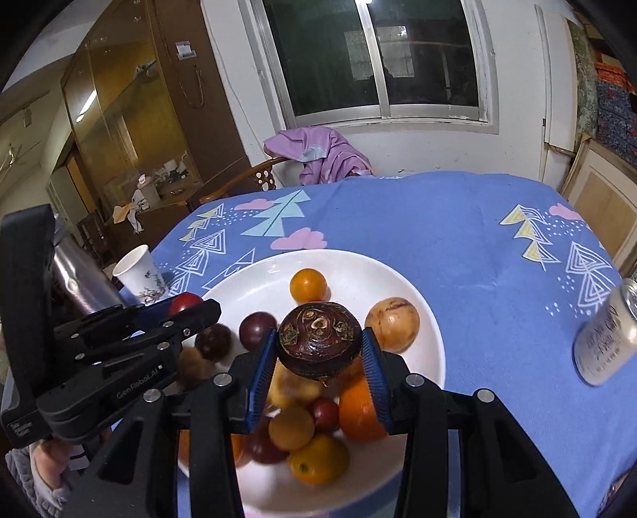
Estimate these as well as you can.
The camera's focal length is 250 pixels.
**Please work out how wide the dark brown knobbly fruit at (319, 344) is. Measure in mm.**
42 mm

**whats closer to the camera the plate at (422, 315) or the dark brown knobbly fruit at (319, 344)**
The dark brown knobbly fruit

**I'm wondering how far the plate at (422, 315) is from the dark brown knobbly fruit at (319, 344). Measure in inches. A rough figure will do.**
4 in

